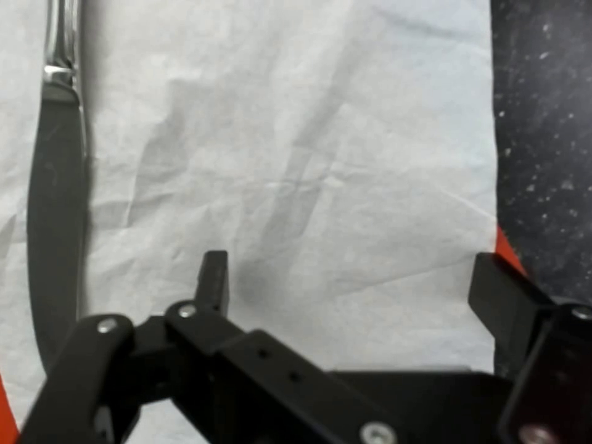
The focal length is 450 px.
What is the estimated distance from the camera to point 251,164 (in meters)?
0.160

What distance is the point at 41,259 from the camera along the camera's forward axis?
0.168 metres

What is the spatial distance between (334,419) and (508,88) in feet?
0.420

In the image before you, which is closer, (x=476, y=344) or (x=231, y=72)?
(x=231, y=72)

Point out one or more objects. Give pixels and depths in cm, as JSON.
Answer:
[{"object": "white napkin", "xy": [301, 153], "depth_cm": 15.9}, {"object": "knife", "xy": [57, 216], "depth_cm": 16.4}]

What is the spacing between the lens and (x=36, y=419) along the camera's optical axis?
7.7 centimetres

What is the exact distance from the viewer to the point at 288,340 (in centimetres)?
17.6

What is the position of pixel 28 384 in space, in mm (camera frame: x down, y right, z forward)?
(69, -113, 185)

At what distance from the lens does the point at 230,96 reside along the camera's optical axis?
15.4 centimetres

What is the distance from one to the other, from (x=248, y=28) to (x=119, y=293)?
0.357 ft

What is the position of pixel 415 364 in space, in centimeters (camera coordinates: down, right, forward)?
(5.5, 4.6, 17.8)

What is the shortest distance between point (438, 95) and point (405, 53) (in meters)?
0.018

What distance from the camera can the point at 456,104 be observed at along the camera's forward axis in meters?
0.155

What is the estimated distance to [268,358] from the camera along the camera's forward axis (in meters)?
0.090

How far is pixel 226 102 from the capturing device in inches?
6.09

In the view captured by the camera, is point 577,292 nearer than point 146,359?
No

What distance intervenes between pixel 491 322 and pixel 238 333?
9.0 centimetres

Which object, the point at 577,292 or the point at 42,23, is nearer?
the point at 42,23
